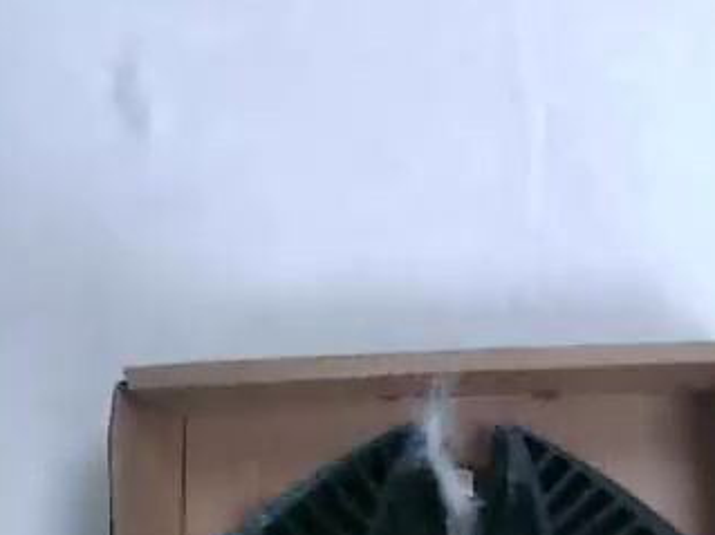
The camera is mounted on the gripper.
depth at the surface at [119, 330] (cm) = 27
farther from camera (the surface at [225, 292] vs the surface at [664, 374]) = surface at [225, 292]
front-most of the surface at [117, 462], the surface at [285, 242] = surface at [117, 462]
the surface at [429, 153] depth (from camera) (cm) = 27
